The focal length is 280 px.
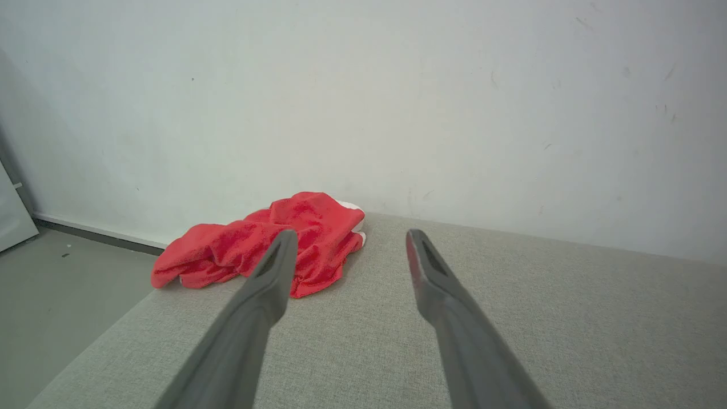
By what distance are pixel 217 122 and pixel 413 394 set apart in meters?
0.674

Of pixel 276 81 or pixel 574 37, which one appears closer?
pixel 574 37

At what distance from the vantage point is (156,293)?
1.116 feet

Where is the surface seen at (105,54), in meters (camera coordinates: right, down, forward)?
(-0.629, -0.365, 0.642)

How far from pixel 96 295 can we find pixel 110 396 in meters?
0.844

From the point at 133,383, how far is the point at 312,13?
0.580 meters

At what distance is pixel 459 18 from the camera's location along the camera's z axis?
0.451m

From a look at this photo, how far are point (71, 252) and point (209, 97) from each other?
90.7 centimetres

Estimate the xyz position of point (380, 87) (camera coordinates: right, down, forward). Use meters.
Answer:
(0.031, -0.224, 0.533)

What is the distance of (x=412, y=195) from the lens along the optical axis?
2.051ft

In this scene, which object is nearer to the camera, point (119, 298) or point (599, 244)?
point (599, 244)

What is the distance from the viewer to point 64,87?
0.720 m

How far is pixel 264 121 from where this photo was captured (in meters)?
0.627

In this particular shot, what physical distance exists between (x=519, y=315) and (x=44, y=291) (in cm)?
128.0

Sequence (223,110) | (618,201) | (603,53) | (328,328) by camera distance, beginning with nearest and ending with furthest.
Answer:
1. (328,328)
2. (603,53)
3. (618,201)
4. (223,110)

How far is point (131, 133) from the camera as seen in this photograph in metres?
0.736

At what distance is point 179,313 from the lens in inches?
11.94

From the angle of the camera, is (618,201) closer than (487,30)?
No

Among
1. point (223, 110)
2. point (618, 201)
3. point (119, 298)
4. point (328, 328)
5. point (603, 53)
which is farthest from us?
point (119, 298)

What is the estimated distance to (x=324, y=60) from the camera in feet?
1.753

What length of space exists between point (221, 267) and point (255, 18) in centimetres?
47.7

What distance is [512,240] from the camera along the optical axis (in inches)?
17.02

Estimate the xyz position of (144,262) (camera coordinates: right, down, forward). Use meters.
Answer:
(-0.759, 0.201, 0.956)
